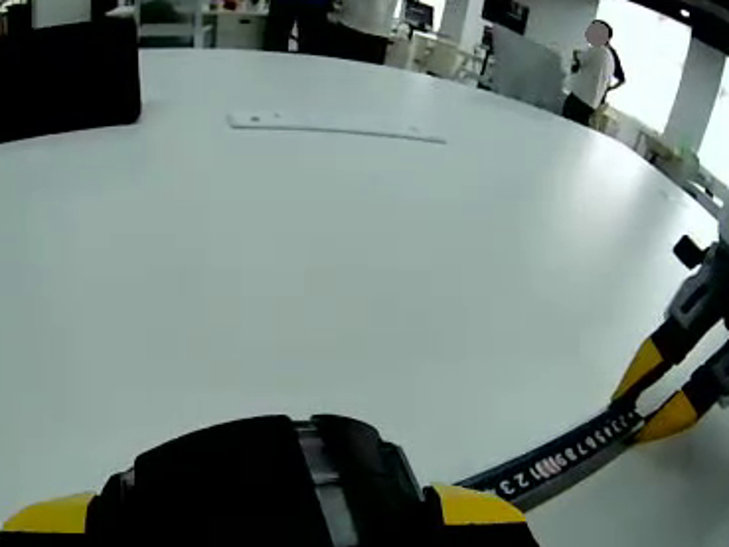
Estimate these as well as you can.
How far does the camera sit from the spot at pixel (263, 348)? Use centimetres.
Answer:
20.1
Depth of the spot at pixel (50, 265) from the viewer? Use centimetres.
Answer:
20.2
Seen from the camera, which is farther off, the spot at pixel (119, 399) or the spot at pixel (32, 155)?
Answer:
spot at pixel (32, 155)
Along the viewing direction, how far away is the spot at pixel (208, 168)? Use centimetres.
Answer:
33.1
What is the depth value of the spot at pixel (415, 206)? Use centimetres.
Answer:
35.5
Distance between the spot at pixel (18, 405) and the spot at pixel (263, 348) please
Use centimetres.
Answer:
12.5
camera to the spot at pixel (18, 405) distance pls
Use centimetres.
Answer:
13.4
